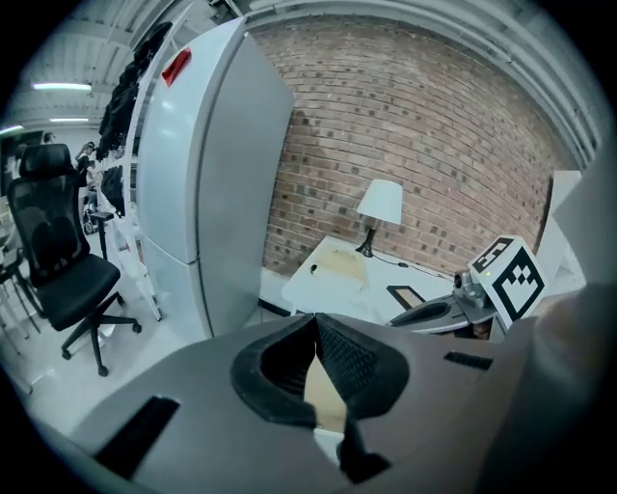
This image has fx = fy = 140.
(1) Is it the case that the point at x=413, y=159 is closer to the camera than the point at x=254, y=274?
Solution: yes
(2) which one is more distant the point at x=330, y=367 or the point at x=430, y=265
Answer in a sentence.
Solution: Measured from the camera, the farther of the point at x=330, y=367 and the point at x=430, y=265 is the point at x=430, y=265.
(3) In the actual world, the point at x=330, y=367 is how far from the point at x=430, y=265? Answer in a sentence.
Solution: The direct distance between the point at x=330, y=367 and the point at x=430, y=265 works out to 101.3cm.
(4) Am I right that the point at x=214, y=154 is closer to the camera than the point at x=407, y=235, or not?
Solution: yes
